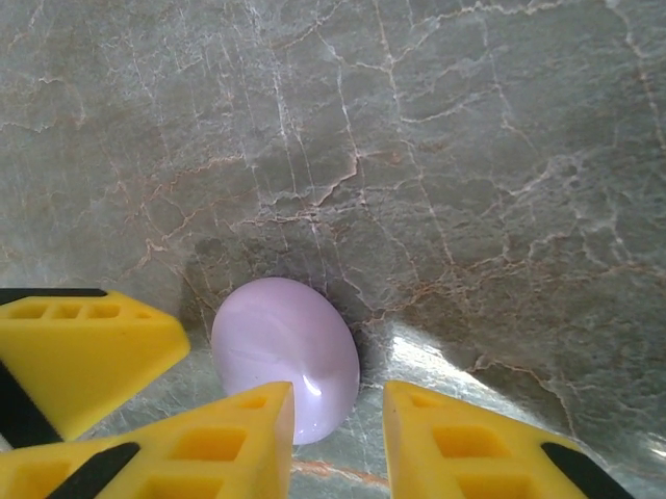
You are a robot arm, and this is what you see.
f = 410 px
1. Say how far pixel 406,46 is from pixel 502,66. [centimeters] Tell me briefly.
About 2.2 centimetres.
2. So how far away from us is pixel 502,66 in this picture, in centimeters? Answer in a sentence.
I'd say 8.2 centimetres.
3. What's the distance from my viewpoint to pixel 519,325, in centimeters? Tell me briefly.
Roughly 9.1 centimetres from the viewpoint.
4. Which sits in front relative to the camera, pixel 136,454 or pixel 406,46? Answer in a sentence.
Pixel 136,454 is closest.
5. Pixel 534,295 — depth, in centimeters? Tell me briefly.
Looks like 8.8 centimetres.
6. For this image, is pixel 381,30 less than 20 centimetres away from the camera? Yes or no?
Yes.
7. For the log: distance between pixel 136,454 and pixel 519,325, in centimeters? Answer in a sentence.
It's about 7.9 centimetres.
